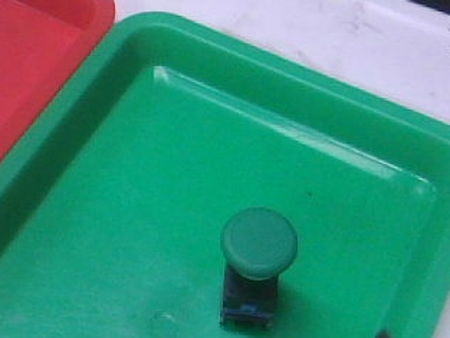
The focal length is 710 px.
the green button at 259,239 grasp width: 4 cm.
